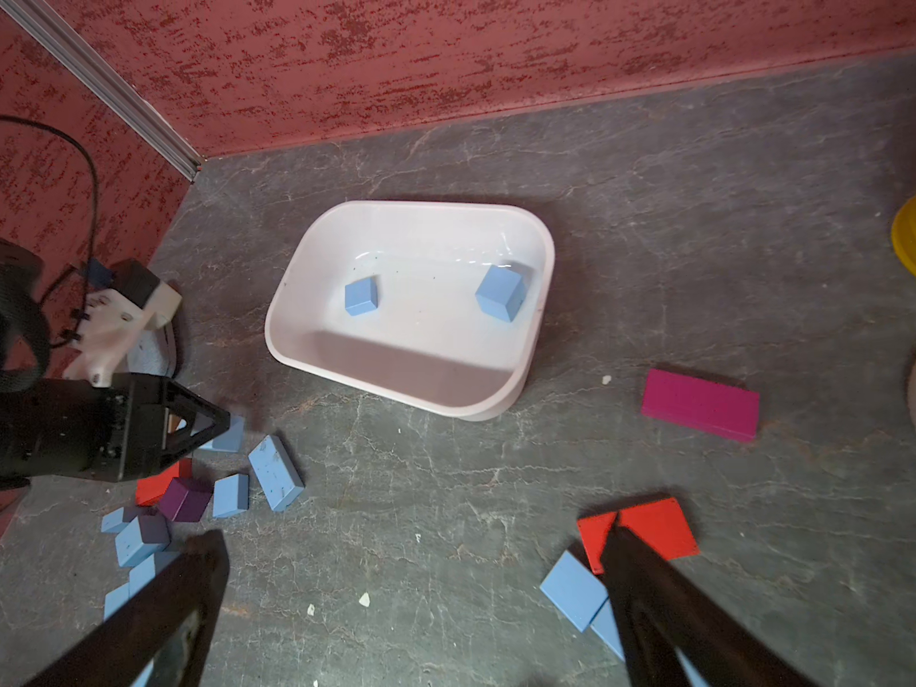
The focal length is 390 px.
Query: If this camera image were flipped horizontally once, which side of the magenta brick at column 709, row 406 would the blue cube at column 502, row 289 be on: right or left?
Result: Right
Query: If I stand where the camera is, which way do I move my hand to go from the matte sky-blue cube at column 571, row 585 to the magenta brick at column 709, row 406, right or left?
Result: Right
